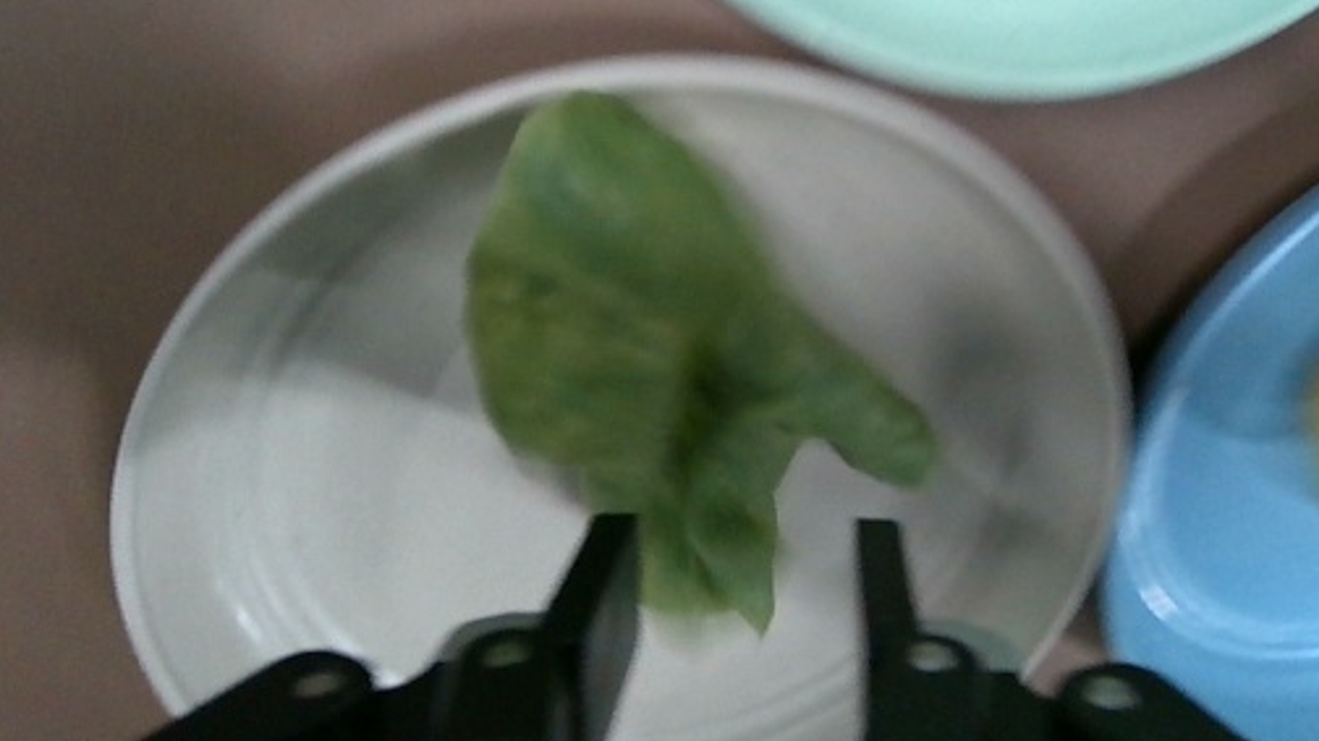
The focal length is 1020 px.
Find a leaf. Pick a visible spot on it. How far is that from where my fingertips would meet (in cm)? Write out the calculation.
Where the fingertips would meet: at (745, 607), depth ≈ 16.4 cm
Leaf: at (650, 354), depth ≈ 18.1 cm
Forward = object depth − fingertip depth = 18.1 − 16.4 = 1.7 cm
Right of the fingertips ≈ -1.8 cm
Down from the fingertips ≈ -3.9 cm
Distance = √(forward² + right² + down²) = √(1.7² + (-1.8)² + (-3.9)²) = 4.6 cm
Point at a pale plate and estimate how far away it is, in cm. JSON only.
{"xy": [276, 451], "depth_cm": 18.4}
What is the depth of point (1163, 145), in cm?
21.9
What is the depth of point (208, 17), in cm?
16.6
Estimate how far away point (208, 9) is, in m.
0.17
